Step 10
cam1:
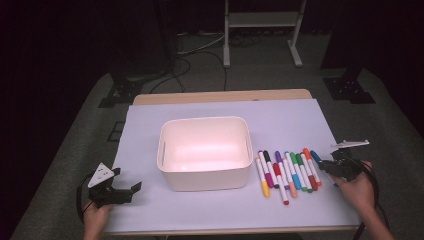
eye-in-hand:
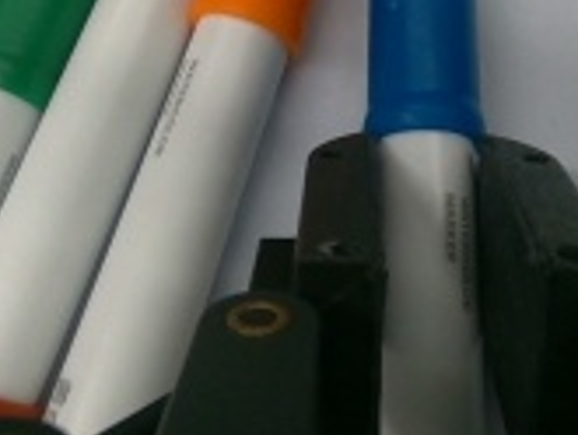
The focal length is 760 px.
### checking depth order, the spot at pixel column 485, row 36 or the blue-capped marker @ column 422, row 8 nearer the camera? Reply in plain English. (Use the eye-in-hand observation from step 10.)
The blue-capped marker @ column 422, row 8 sits closer.

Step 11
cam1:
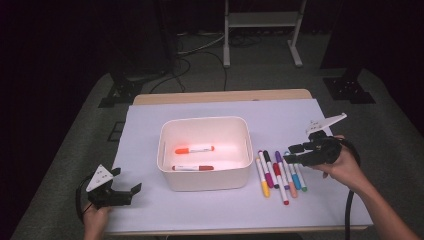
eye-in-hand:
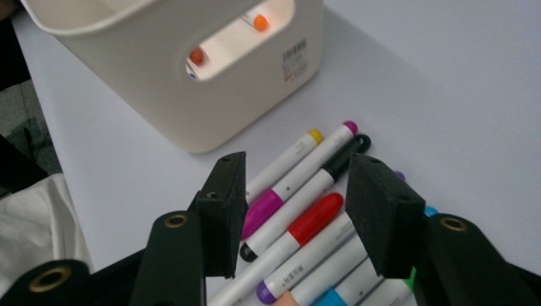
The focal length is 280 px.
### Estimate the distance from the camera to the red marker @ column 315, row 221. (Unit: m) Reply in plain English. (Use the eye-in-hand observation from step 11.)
Somewhere near 0.202 meters.

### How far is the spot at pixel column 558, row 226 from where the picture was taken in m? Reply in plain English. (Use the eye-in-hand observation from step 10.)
Its depth is about 0.074 meters.

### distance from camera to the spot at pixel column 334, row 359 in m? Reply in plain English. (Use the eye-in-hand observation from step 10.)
0.075 meters, roughly.

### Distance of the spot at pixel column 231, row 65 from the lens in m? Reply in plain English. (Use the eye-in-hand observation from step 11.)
It's roughly 0.187 meters from the lens.

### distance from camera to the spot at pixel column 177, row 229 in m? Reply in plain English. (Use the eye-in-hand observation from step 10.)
Its depth is about 0.107 meters.

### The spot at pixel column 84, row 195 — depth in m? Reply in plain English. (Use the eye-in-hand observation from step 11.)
Looks like 0.261 meters.

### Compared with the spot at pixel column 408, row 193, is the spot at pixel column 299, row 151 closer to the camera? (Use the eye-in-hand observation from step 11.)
No

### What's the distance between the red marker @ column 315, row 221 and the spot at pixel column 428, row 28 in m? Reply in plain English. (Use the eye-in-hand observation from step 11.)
I get 0.232 meters.

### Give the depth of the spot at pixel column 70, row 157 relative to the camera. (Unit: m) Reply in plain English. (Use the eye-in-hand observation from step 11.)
Roughly 0.284 meters from the viewpoint.

